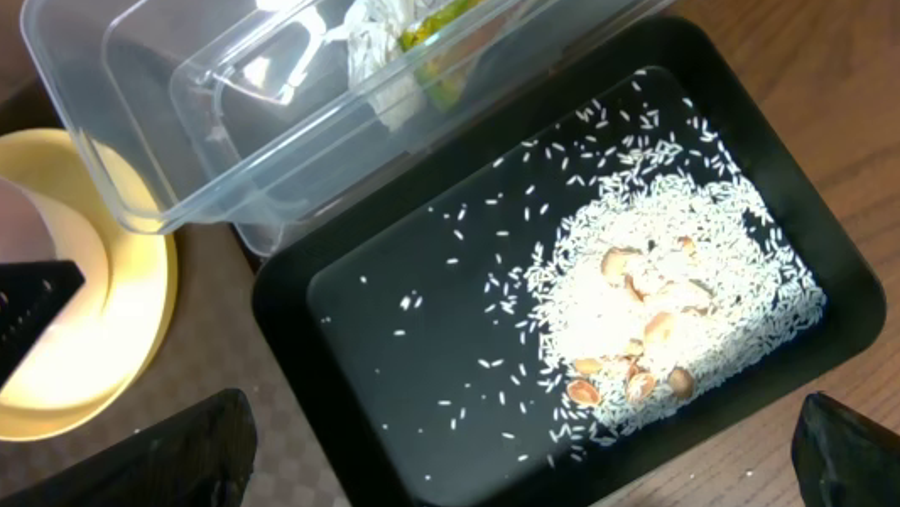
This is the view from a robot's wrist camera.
Please identify which of the black tray seen at (x=370, y=377) and the round yellow plate seen at (x=32, y=156) is closest to the gripper fingertips.
The black tray

